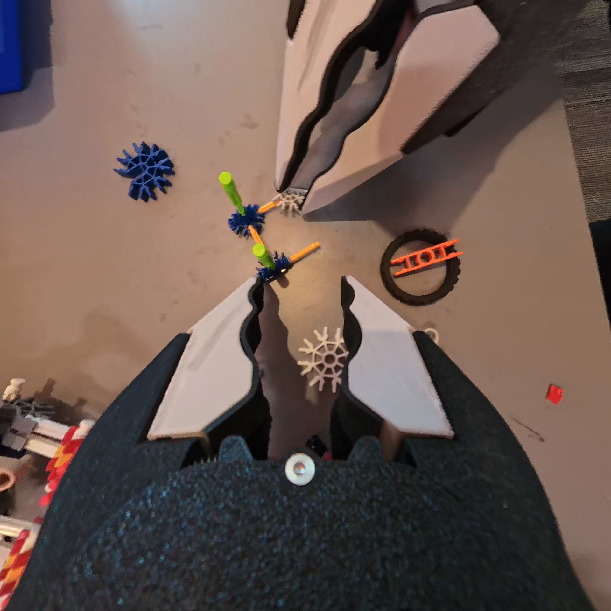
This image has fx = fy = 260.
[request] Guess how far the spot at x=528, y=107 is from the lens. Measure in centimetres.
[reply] 16.0cm
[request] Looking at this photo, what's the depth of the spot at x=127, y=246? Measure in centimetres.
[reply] 16.8cm
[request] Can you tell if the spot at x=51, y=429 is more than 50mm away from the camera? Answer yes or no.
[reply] yes
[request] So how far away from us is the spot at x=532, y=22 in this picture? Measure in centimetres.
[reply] 7.8cm
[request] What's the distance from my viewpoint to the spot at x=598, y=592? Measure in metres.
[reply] 0.137m
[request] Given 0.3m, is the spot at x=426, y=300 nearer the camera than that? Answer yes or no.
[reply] yes
